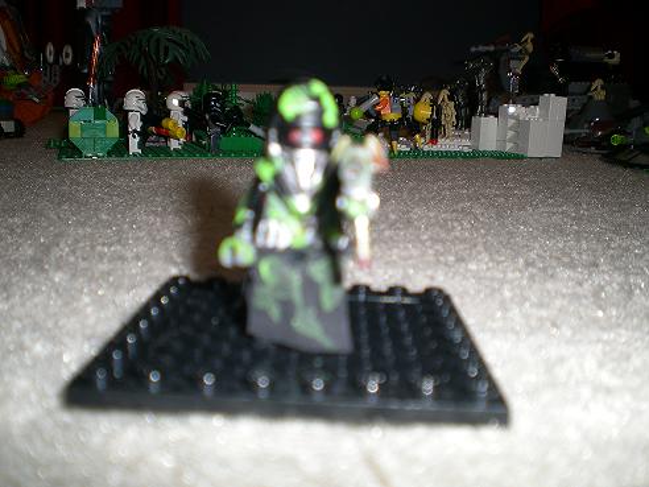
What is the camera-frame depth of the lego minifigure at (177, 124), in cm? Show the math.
Edges: (176, 90), (173, 150)
Physical size across the line of sight ~ 4.4 cm
Apparent size = sqrt((176 - 173)**2 + (150 - 90)**2) = 60 px
Focal length ~ 710 px
Distance = focal length * physical size / apparent size = 710 * 4.4 / 60 = 52.1 cm
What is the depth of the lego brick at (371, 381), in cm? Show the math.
Edges: (65, 387), (508, 409)
Physical size across the line of sight ~ 8.3 cm
Apparent size = sqrt((508 - 65)**2 + (409 - 387)**2) = 444 px
Distance = focal length * physical size / apparent size = 710 * 8.3 / 444 = 13.3 cm
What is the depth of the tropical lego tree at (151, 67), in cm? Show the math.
Edges: (100, 75), (208, 52)
Physical size across the line of sight ~ 8.8 cm
Apparent size = sqrt((208 - 100)**2 + (75 - 52)**2) = 110 px
Distance = focal length * physical size / apparent size = 710 * 8.8 / 110 = 56.8 cm
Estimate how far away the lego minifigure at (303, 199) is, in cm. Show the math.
Edges: (325, 84), (272, 343)
Physical size across the line of sight ~ 4.7 cm
Apparent size = sqrt((325 - 272)**2 + (343 - 84)**2) = 264 px
Distance = focal length * physical size / apparent size = 710 * 4.7 / 264 = 12.6 cm
